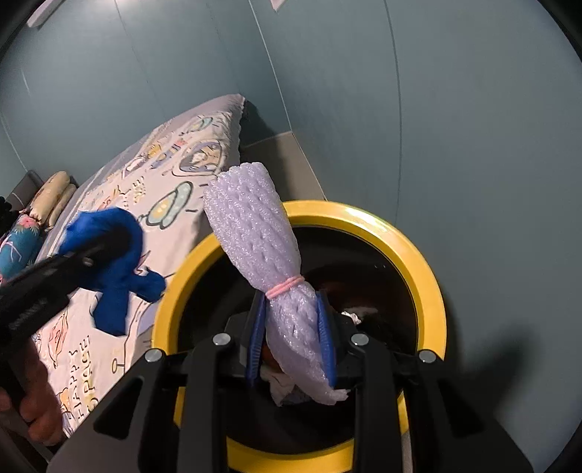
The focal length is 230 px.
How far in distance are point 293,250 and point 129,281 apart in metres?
0.107

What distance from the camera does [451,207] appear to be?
0.188m

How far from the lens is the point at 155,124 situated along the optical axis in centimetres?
135.8

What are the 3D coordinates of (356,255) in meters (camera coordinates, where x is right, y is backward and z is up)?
(0.072, -0.245, -0.021)

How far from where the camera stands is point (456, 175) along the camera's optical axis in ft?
0.537

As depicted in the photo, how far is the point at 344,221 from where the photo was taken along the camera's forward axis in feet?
0.750

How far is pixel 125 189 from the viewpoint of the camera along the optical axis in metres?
0.672

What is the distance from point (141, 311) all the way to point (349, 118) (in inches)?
19.91

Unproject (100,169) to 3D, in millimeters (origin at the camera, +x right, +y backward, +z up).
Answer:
(-1603, -1355, 563)

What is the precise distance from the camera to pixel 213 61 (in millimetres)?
1142

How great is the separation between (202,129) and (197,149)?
20.9 cm

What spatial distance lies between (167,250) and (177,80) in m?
1.487

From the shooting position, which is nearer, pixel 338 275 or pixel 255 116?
pixel 338 275

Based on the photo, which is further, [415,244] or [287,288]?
[415,244]

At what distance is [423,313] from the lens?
14.9cm

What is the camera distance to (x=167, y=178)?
0.585 m

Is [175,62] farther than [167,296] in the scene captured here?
Yes

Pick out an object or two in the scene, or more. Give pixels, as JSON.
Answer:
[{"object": "pink band", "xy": [285, 285]}]
